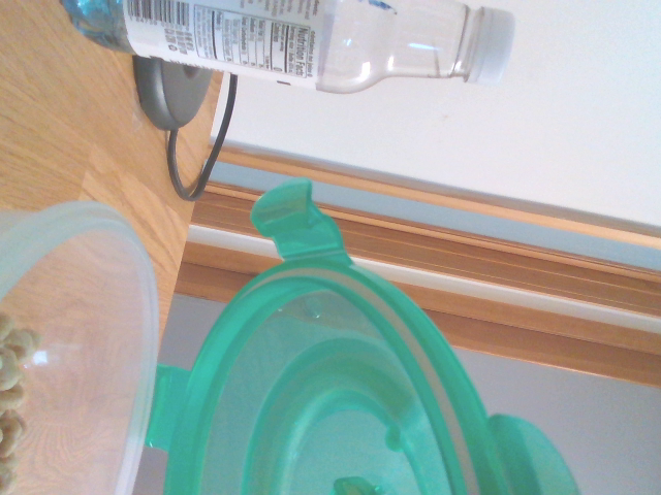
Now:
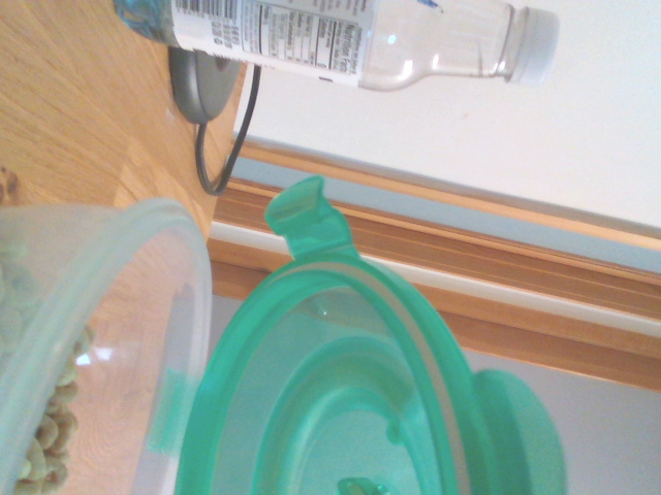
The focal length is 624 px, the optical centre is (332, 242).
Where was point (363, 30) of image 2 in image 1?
[316, 33]
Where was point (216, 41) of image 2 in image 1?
[171, 48]
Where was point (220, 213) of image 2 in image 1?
[208, 219]
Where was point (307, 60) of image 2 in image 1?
[262, 64]
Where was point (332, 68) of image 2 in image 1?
[287, 72]
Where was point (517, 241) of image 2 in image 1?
[507, 240]
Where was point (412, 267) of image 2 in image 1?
[403, 268]
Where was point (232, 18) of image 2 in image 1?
[185, 24]
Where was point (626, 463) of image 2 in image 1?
[621, 458]
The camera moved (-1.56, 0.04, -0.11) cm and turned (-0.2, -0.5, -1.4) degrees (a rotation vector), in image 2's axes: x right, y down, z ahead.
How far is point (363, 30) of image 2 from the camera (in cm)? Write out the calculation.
Match in image 1: (316, 33)
Lens distortion: small
Corrected for the turn = (316, 33) rotated by (0.2, 0.5, 1.4) degrees = (327, 30)
Disparity in x = 327 - 363 = -36 px
Pixels from centre = 327 - 332 = -5 px
Depth = (focal length * move right - pixels from centre * move ahead) / disparity = (624 * (-1.56) - (-5) * (-0.11)) / (-36) = (-973.44 - 0.55) / (-36) = -973.99 / (-36) = 27.1 cm
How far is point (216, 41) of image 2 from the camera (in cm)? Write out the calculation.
Match in image 1: (171, 48)
Lens distortion: small
Corrected for the turn = (171, 48) rotated by (0.2, 0.5, 1.4) degrees = (181, 42)
Disparity in x = 181 - 216 = -35 px
Pixels from centre = 181 - 332 = -151 px
Depth = (focal length * move right - pixels from centre * move ahead) / disparity = (624 * (-1.56) - (-151) * (-0.11)) / (-35) = (-973.44 - 16.61) / (-35) = -990.05 / (-35) = 28.3 cm
